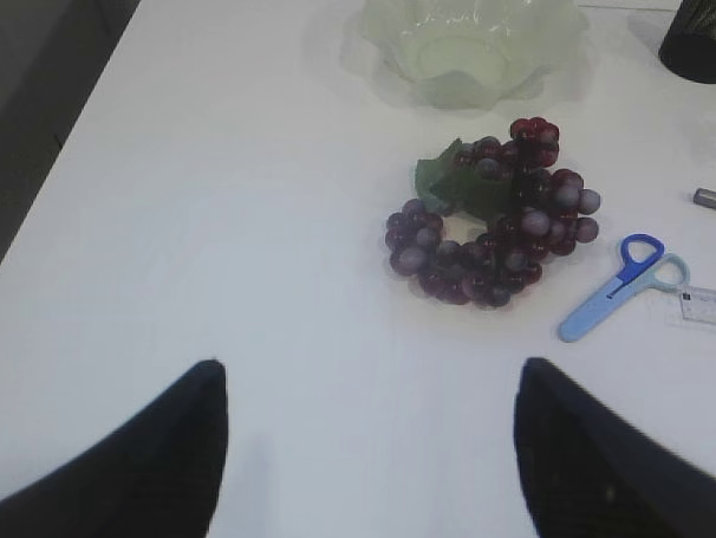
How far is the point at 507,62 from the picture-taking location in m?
0.59

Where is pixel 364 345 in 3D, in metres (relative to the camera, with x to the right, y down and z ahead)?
(0.004, 0.052, 0.400)

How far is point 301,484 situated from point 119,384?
5.33 inches

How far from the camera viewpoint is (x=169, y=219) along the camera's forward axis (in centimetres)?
46.3

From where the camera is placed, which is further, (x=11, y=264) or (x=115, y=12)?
(x=115, y=12)

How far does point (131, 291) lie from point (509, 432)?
0.28 metres

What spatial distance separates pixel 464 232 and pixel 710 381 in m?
0.19

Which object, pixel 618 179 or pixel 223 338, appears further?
pixel 618 179

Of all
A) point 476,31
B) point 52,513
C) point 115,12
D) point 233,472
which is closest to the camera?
point 52,513

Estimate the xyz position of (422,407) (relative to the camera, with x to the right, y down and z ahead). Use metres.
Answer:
(0.041, 0.088, 0.375)

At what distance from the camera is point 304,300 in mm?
421

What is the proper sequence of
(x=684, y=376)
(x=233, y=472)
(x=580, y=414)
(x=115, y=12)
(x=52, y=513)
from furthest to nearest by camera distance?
(x=115, y=12), (x=684, y=376), (x=233, y=472), (x=580, y=414), (x=52, y=513)

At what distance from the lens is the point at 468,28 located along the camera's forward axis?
2.025 feet

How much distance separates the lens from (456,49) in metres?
0.61

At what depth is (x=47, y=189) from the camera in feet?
1.57

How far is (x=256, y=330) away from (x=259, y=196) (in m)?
0.13

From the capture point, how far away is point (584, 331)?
40.4cm

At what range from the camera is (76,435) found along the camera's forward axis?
362mm

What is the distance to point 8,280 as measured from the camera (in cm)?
42.6

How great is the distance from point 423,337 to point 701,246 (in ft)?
0.78

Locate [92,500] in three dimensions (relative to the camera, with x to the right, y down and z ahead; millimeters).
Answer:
(-32, 28, 72)

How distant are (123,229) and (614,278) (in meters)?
0.38

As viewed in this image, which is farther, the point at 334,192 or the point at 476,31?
the point at 476,31
